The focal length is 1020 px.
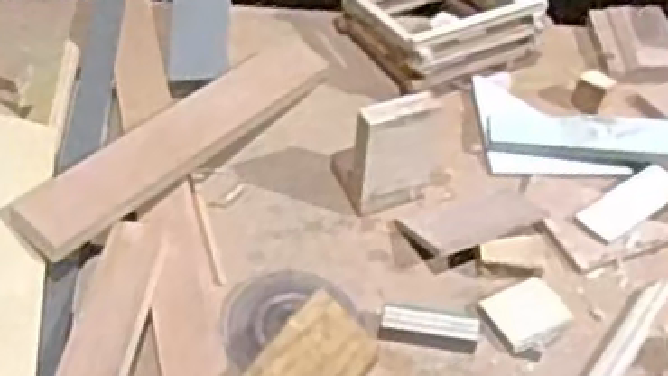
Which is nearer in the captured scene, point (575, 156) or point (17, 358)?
point (17, 358)

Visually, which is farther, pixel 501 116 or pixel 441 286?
pixel 501 116

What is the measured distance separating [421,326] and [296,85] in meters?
0.22

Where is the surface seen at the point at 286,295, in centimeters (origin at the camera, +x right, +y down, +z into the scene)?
(-3.1, 6.8, 65.2)

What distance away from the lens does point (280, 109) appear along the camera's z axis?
2.446 ft

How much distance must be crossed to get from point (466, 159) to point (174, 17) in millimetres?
265

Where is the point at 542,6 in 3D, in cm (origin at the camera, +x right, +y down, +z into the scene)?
(15.7, -13.8, 78.9)

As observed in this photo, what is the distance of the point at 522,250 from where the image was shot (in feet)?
2.22

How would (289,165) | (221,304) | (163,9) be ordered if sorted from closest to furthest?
1. (221,304)
2. (289,165)
3. (163,9)

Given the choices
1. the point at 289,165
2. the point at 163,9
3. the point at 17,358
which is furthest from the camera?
the point at 163,9

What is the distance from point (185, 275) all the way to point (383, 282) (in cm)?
12.8

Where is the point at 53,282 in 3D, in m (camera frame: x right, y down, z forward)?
(-0.175, 0.060, 0.626)

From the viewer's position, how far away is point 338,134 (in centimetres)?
74.5

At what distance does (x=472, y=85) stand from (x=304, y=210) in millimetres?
180

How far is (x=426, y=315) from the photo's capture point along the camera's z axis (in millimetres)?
634

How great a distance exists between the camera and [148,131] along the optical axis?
67.9 centimetres

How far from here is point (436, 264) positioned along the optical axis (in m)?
0.68

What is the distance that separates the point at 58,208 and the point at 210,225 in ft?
0.36

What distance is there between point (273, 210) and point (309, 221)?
26mm

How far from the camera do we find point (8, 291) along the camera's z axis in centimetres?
58.4

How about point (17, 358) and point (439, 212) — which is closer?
point (17, 358)

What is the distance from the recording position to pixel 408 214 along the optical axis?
71.2cm

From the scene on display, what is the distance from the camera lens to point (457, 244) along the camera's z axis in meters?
0.67
